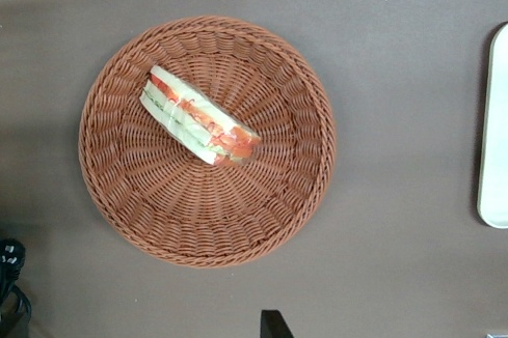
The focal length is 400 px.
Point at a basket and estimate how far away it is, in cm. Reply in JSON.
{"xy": [189, 212], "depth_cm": 50.9}
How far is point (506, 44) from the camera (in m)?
0.487
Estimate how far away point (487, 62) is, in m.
0.491
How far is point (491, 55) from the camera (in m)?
0.489
